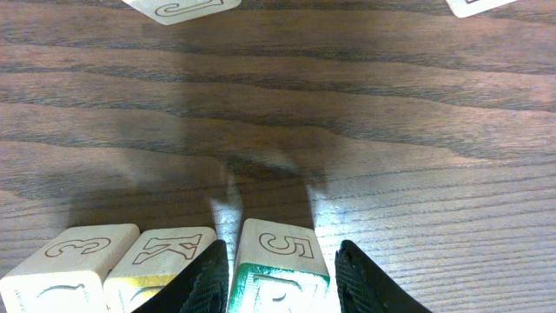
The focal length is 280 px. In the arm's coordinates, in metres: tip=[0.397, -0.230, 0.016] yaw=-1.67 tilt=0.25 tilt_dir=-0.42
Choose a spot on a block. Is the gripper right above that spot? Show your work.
Block: pixel (282, 278)
Spot straight below the gripper: (277, 256)
Error right in the picture ≈ 0.001 m
Error up in the picture ≈ -0.004 m
Picture right, in the arm's axes = (cos(yaw), sin(yaw)) = (cos(-1.67), sin(-1.67)) = (-0.099, -0.995)
Picture up, in the arm's axes = (-sin(yaw), cos(yaw)) = (0.995, -0.099)
Move = error right × picture right + error up × picture up = 0.001 × (-0.099, -0.995) + (-0.004) × (0.995, -0.099) = (-0.004, -0.001) m
Target = tip + move = (0.397, -0.230) + (-0.004, -0.001) = (0.393, -0.231) m
Distance to move = √((-0.004)² + (-0.001)²) = 0.004 m
Lined up (within 0.02 m)? 0.004 < 0.02, so yes
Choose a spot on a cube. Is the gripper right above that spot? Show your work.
Cube: pixel (167, 248)
Spot straight below the gripper: (277, 256)
Error right in the picture ≈ -0.039 m
Error up in the picture ≈ -0.001 m
Picture right, in the arm's axes = (cos(yaw), sin(yaw)) = (cos(-1.67), sin(-1.67)) = (-0.099, -0.995)
Picture up, in the arm's axes = (-sin(yaw), cos(yaw)) = (0.995, -0.099)
Move = error right × picture right + error up × picture up = -0.039 × (-0.099, -0.995) + (-0.001) × (0.995, -0.099) = (0.003, 0.039) m
Target = tip + move = (0.397, -0.230) + (0.003, 0.039) = (0.400, -0.191) m
Distance to move = √(0.003² + 0.039²) = 0.039 m
Lined up (within 0.02 m)? 0.039 ≥ 0.02, so no
